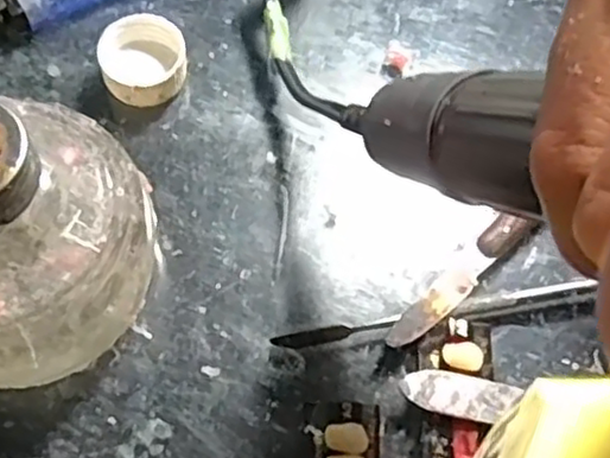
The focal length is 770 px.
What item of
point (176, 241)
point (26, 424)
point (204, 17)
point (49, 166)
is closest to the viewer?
point (49, 166)

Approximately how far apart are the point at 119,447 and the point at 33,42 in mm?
145

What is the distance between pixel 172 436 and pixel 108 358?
29mm

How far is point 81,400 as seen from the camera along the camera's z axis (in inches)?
8.70

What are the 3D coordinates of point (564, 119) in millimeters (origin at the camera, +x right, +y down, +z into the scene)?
(35, -15, 103)

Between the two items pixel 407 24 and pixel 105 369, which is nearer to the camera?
pixel 105 369

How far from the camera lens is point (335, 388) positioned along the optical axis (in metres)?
0.231

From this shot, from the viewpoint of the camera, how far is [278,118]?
26.4 cm

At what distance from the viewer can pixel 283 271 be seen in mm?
242

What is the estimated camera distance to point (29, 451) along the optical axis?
0.215 metres

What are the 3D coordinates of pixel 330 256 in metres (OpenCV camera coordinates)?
(0.008, 0.009, 0.247)

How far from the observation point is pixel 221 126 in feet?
0.859

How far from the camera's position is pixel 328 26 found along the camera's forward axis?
0.925ft

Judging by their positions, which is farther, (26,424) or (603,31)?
(26,424)

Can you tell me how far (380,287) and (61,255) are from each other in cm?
10.1

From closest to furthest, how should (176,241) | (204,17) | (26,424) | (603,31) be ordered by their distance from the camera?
(603,31)
(26,424)
(176,241)
(204,17)

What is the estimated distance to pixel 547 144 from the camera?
0.344 ft

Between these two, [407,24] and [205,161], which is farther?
[407,24]

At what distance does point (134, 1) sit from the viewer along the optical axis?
278 mm

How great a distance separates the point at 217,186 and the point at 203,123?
0.025 meters

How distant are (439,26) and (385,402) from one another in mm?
142

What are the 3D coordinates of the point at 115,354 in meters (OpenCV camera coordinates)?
(-0.055, 0.036, 0.225)

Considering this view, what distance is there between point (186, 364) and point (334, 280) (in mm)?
52
